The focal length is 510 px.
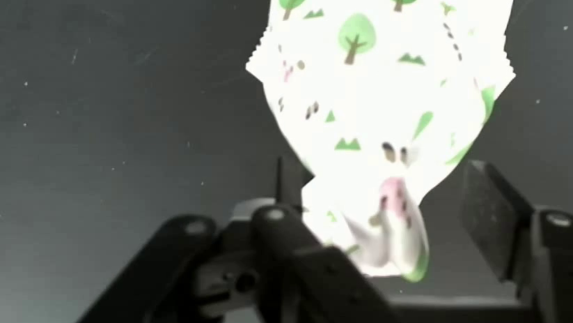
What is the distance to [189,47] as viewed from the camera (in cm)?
22.2

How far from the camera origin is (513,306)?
0.099m

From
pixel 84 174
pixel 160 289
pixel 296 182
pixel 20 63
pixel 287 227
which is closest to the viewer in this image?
pixel 160 289

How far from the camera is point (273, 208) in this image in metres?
0.126

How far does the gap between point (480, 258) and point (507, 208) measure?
5.40 inches

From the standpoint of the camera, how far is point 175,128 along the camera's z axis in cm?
24.2

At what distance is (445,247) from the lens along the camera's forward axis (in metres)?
0.259

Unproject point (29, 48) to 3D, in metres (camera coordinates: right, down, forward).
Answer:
(-0.117, -0.051, 0.231)

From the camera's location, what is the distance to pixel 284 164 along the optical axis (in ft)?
0.506

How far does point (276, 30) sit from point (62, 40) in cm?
11.0

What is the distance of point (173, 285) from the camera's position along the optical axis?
0.322 feet

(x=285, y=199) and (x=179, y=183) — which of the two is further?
(x=179, y=183)

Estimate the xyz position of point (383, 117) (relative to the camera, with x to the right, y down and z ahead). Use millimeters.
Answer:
(29, -13, 150)

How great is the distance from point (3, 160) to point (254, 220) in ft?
0.641

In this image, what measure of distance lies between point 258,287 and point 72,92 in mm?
163

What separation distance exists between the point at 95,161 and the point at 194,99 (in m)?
0.064

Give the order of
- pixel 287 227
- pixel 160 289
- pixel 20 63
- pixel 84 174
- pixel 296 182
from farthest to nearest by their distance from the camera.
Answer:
1. pixel 84 174
2. pixel 20 63
3. pixel 296 182
4. pixel 287 227
5. pixel 160 289

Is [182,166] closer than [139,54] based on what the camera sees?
No

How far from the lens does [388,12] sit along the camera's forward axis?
6.47 inches

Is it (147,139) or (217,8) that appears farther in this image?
(147,139)

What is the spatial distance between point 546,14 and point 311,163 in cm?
12.2

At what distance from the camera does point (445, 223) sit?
25.2 centimetres

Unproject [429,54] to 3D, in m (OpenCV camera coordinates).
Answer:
(0.044, -0.033, 0.156)
